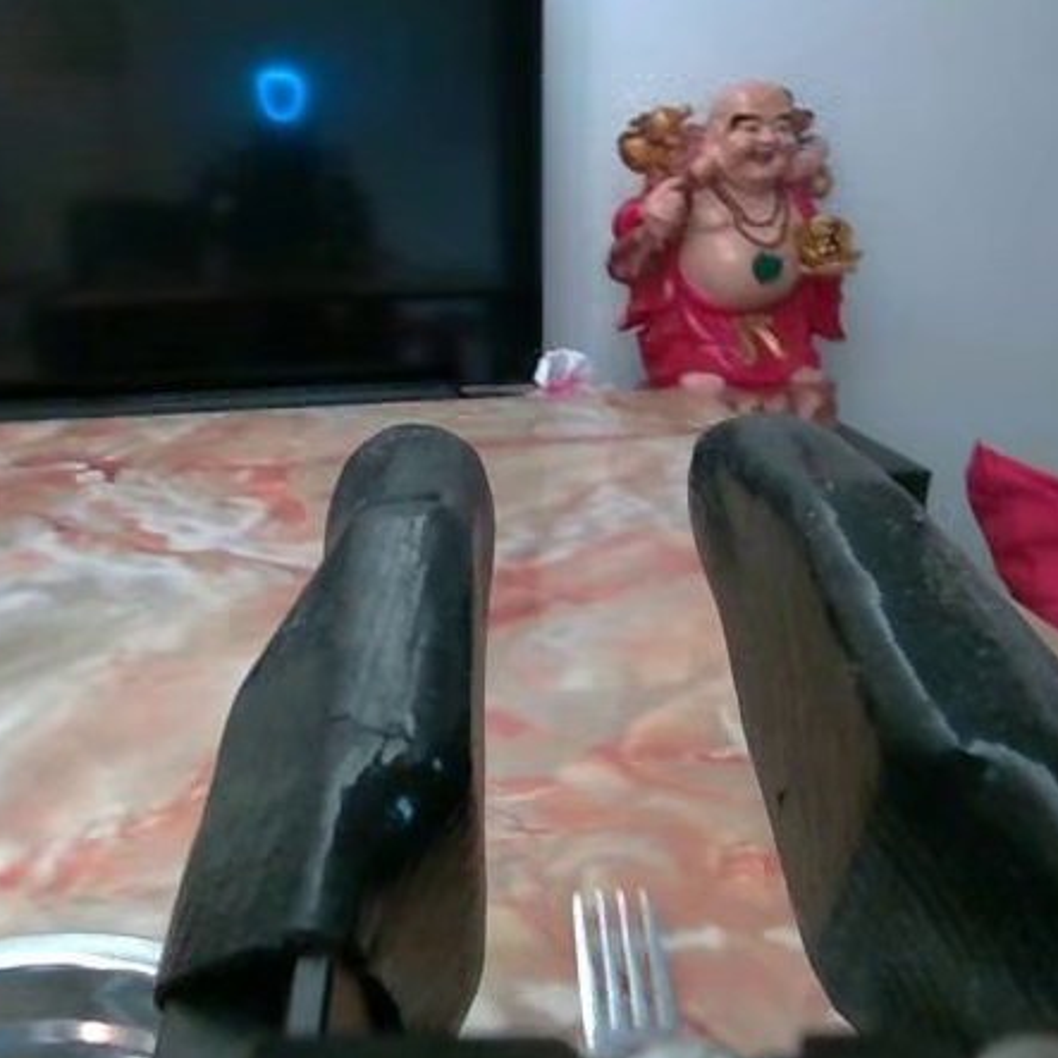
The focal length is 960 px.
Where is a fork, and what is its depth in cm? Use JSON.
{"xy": [624, 956], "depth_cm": 26.1}
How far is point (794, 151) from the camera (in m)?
1.202
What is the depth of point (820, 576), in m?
0.070
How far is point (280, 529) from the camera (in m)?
0.573
